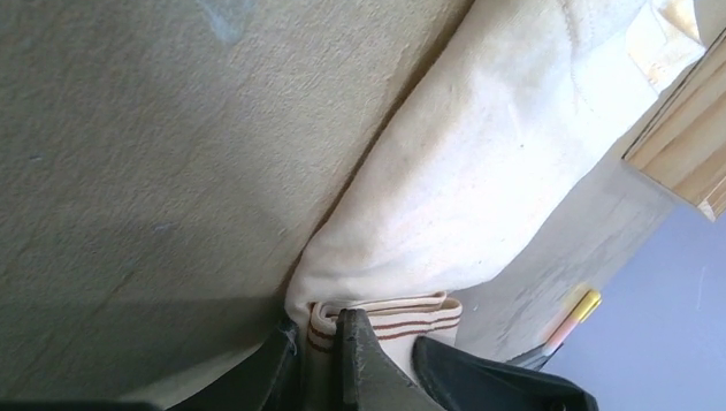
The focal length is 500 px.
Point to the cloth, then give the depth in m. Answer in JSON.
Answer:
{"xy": [483, 164], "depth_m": 0.133}

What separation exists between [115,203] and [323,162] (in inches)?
1.81

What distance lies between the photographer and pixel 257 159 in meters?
0.10

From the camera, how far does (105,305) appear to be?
0.308 feet

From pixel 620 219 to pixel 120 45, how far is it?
18.08 inches

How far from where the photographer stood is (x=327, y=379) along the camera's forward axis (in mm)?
129

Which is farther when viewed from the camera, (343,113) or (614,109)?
(614,109)

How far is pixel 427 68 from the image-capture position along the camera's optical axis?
0.12 m

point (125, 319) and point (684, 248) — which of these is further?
point (684, 248)

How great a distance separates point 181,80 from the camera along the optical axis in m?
0.08

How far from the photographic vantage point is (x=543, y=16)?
0.11m

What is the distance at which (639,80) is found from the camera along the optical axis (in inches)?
6.11

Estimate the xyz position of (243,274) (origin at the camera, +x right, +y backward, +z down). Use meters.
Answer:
(-0.029, -0.118, 0.017)

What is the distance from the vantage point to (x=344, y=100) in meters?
0.10

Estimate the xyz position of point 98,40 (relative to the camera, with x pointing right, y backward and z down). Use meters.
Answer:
(-0.035, -0.066, -0.022)

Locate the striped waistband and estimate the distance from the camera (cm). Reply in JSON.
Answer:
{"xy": [403, 319], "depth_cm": 16.2}

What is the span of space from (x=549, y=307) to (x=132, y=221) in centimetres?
48.0

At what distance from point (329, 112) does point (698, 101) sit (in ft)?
0.86

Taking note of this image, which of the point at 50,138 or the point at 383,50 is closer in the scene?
the point at 50,138
